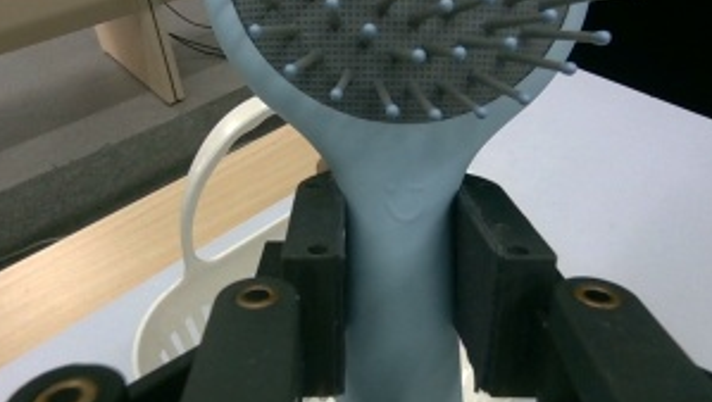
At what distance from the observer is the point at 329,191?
9.9 centimetres

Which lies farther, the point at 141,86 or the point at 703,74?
the point at 141,86

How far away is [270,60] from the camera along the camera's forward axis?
8.6cm

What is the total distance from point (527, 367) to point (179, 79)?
1.957 m

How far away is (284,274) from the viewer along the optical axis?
0.254 ft

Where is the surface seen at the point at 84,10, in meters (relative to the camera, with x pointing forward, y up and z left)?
(1.394, 0.526, 0.750)

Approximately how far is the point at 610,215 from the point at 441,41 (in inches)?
12.88

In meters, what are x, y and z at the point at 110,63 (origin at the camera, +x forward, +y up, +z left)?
(1.956, 0.532, 0.945)

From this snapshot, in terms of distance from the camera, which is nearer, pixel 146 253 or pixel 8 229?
pixel 146 253

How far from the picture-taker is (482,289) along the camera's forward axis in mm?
82

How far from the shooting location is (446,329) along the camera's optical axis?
0.096m

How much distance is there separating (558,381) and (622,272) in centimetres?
29.1

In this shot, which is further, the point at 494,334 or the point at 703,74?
the point at 703,74

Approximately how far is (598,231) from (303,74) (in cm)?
32.1

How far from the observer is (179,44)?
6.696 ft

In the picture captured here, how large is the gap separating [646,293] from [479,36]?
29.3 centimetres

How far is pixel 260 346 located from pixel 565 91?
481 mm

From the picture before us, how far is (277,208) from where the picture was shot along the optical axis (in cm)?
39.0

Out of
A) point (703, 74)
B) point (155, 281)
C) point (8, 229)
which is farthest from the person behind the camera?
point (8, 229)

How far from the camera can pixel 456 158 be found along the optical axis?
3.57 inches

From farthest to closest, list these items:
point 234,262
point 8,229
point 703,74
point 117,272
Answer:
point 8,229
point 703,74
point 117,272
point 234,262

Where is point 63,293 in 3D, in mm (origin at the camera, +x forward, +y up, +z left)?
(350, -63, 199)

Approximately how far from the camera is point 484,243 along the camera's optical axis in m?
0.081
